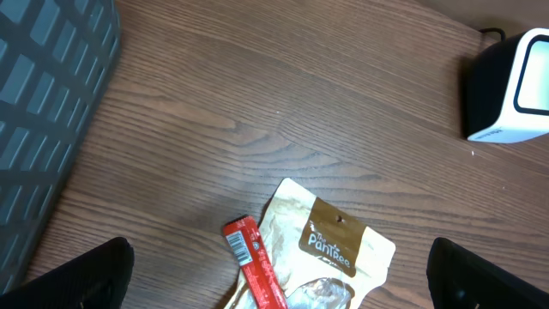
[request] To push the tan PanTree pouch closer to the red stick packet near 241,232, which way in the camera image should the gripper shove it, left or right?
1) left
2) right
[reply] 1
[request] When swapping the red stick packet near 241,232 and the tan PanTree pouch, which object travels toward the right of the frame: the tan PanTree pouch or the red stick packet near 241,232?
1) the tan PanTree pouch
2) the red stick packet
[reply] 2
